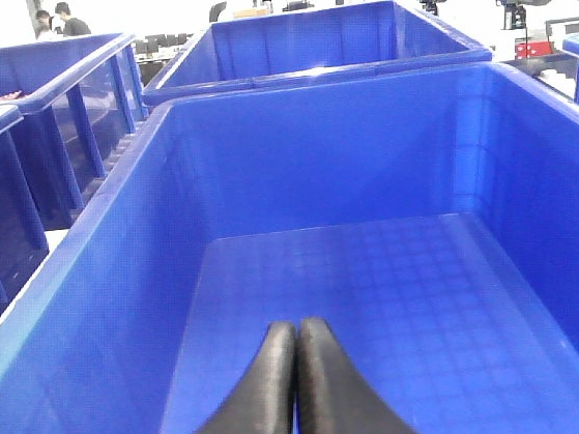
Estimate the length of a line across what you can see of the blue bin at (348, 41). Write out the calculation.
Real span ≈ 38.1 cm
Edge pixels: (165, 67), (452, 27)
Span in the image = √((452 - 165)² + (67 - 27)²) = 290 px
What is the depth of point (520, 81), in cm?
44.6
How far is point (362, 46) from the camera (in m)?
0.936
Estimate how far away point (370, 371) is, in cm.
39.1
